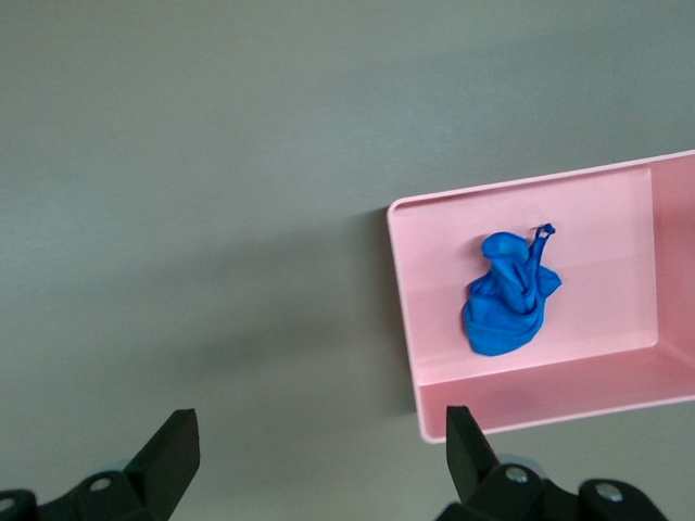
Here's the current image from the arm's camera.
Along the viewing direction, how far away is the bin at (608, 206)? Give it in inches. 18.5 inches
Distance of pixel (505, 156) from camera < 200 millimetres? no
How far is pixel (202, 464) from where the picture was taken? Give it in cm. 51.5 centimetres
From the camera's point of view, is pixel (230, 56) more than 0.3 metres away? yes
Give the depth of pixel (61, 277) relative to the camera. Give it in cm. 47.1 centimetres
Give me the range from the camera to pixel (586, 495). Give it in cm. 9.5 centimetres
